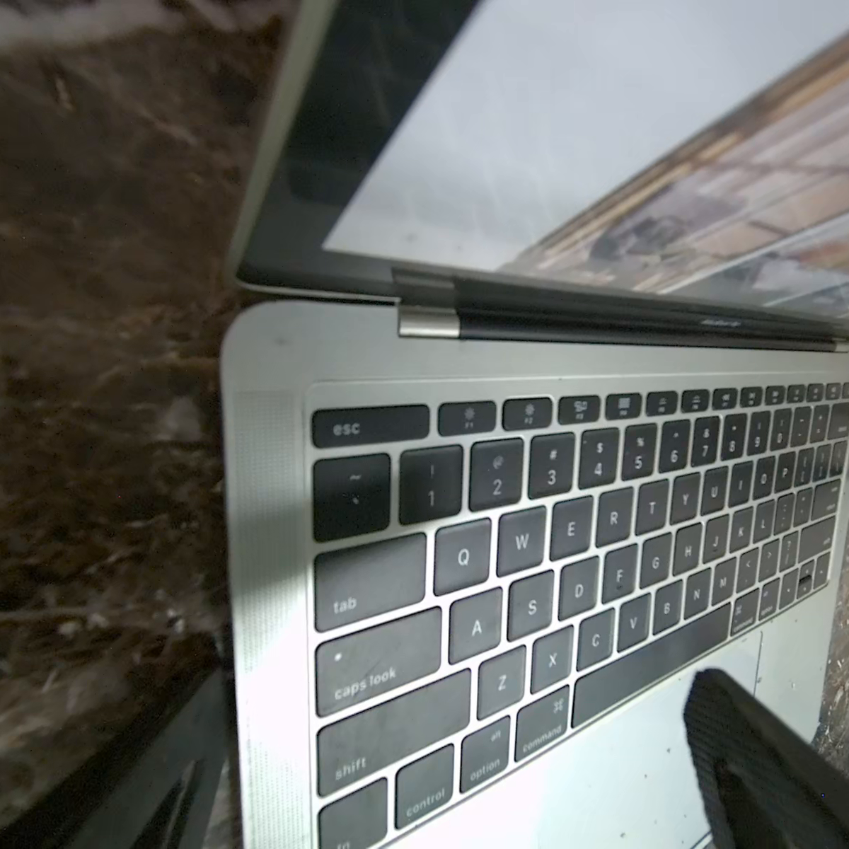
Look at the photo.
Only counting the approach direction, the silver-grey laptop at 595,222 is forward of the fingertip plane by 0.015 metres.
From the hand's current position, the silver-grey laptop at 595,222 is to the right.
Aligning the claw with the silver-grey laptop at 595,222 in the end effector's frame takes 0.021 metres right and 0.081 metres up.
